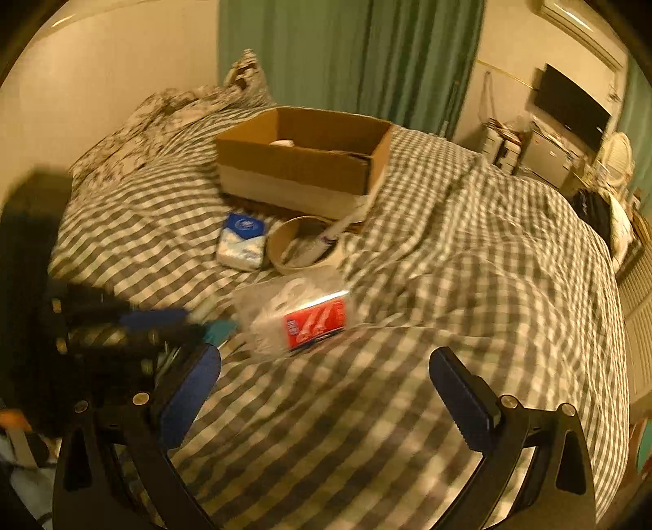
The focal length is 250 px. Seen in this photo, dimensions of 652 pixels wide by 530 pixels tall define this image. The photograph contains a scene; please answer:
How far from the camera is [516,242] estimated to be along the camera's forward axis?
0.765 feet

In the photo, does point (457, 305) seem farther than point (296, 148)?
No

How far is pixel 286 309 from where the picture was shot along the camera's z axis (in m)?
0.178

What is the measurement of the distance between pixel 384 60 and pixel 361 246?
2268 millimetres

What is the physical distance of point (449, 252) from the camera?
284mm

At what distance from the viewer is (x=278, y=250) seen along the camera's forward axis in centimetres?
30.1

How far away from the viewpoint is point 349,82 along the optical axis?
5.407ft

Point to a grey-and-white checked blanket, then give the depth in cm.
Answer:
(408, 408), 11.8 cm

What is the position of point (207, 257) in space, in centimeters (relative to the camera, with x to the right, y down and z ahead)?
(-13.4, -1.8, 26.2)

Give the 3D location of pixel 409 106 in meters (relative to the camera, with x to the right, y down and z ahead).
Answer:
(0.749, -1.491, 1.789)

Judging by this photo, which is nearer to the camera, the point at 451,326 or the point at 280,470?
the point at 280,470

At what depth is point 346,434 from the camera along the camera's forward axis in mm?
115

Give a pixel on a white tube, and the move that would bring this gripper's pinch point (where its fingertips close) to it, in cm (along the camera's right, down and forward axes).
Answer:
[337,232], offset (1.1, -7.9, 12.6)

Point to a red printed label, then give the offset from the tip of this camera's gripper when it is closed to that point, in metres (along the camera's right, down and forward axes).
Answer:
(302, 322), offset (-0.018, -0.001, 0.050)

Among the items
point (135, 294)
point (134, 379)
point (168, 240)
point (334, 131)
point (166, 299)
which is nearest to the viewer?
point (134, 379)

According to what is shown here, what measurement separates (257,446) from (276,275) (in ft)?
0.621

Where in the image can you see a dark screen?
(570,108)

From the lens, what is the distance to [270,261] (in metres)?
0.291

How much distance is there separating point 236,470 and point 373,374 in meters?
0.102

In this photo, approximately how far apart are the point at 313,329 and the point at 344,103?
2.161m

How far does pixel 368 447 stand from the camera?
0.348 feet
